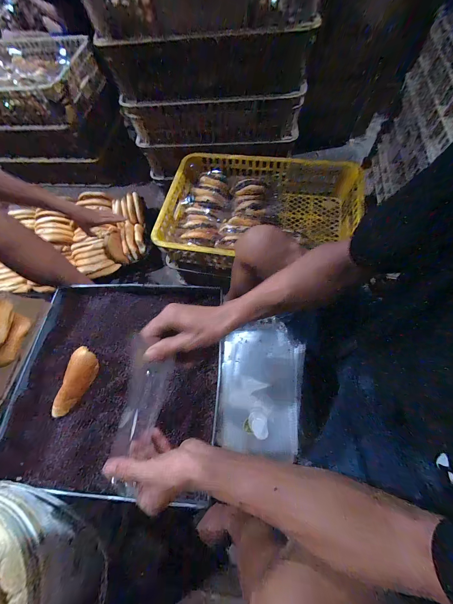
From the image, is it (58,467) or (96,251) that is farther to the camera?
(96,251)

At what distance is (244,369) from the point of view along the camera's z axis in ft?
1.650

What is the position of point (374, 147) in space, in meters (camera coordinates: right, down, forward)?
(0.573, -0.599, 0.870)

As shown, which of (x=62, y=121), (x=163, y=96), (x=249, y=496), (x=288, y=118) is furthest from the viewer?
(x=62, y=121)

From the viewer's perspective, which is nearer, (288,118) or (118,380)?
(118,380)

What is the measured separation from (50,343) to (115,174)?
0.997 metres

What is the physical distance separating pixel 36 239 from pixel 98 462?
594 millimetres

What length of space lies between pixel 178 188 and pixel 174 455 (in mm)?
767

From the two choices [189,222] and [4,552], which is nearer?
[4,552]

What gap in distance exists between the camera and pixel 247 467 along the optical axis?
28.2 cm

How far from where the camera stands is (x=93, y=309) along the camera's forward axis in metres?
0.580

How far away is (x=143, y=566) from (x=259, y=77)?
3.895 ft

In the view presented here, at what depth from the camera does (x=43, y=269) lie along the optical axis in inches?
25.69

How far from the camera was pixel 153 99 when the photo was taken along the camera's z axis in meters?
0.710

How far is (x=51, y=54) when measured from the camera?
1059mm

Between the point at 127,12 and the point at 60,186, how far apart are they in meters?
0.947

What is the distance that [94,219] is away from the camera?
808 millimetres

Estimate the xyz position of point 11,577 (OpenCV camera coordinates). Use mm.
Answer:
(-308, 395, 323)

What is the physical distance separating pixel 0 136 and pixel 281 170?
132.6 centimetres

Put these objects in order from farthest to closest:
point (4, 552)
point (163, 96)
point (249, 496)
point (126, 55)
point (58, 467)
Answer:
point (163, 96) → point (126, 55) → point (58, 467) → point (4, 552) → point (249, 496)

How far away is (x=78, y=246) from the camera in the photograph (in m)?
0.885

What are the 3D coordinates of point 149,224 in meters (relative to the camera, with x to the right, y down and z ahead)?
(-0.393, -0.395, 1.149)

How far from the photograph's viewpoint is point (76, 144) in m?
1.016
